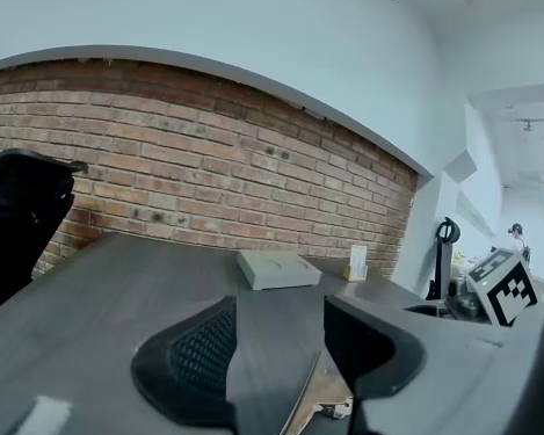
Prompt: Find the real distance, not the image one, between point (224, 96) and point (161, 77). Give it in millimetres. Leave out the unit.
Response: 266

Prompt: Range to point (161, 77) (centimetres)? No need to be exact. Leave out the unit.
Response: 51

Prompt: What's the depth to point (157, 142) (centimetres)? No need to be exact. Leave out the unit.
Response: 56

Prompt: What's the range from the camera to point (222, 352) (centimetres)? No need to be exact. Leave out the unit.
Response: 7

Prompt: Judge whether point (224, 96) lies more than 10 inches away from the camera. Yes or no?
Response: Yes.

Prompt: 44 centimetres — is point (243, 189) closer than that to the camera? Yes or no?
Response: No.

